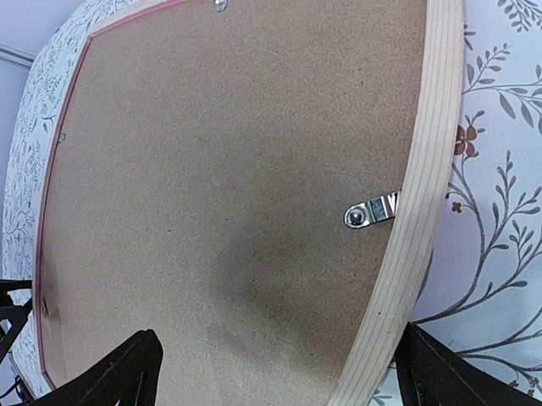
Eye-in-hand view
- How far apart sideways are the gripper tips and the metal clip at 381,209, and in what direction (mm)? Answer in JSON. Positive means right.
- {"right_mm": 39}
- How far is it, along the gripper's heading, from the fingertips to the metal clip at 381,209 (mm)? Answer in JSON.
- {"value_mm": 28}
